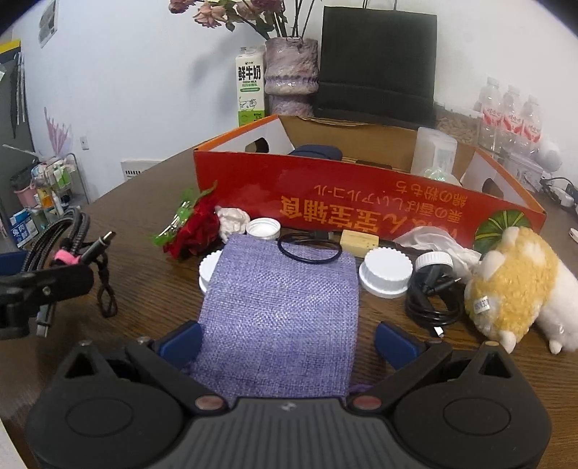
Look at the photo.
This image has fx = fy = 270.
Between the wooden block and the yellow-white plush toy, the nearer to the camera turns out to be the yellow-white plush toy.
When the flat purple fabric pouch and the open red cardboard box are compared by camera distance, the farther is the open red cardboard box.
The span of the wooden block from edge to edge is 28 mm.
